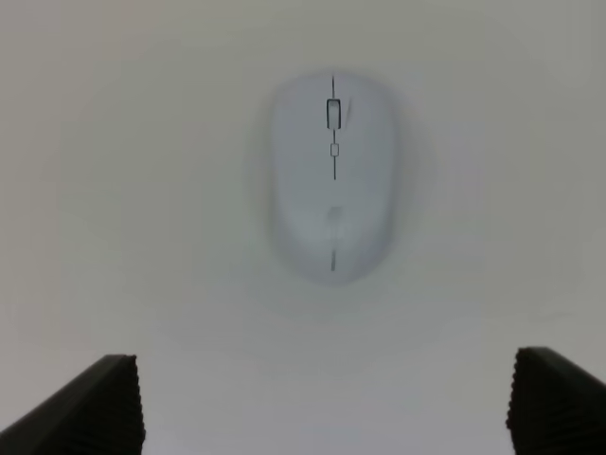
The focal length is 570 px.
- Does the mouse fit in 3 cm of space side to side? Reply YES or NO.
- NO.
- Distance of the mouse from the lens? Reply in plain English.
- Seen from the camera, the mouse lies at a depth of 27.8 cm.
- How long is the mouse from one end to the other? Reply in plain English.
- The physical length of the mouse comes to roughly 10.3 cm.
